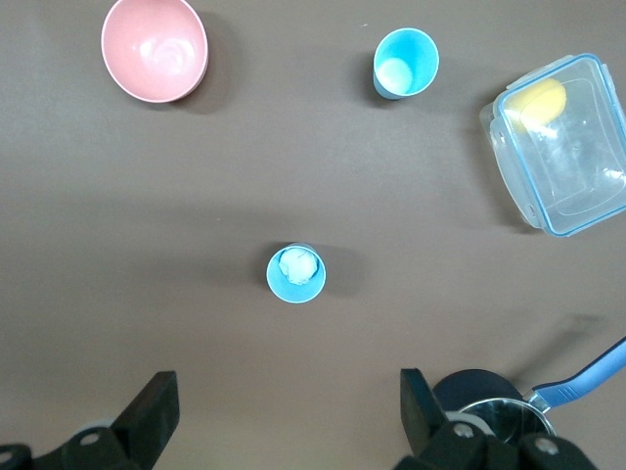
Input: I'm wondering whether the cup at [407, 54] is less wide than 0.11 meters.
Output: Yes.
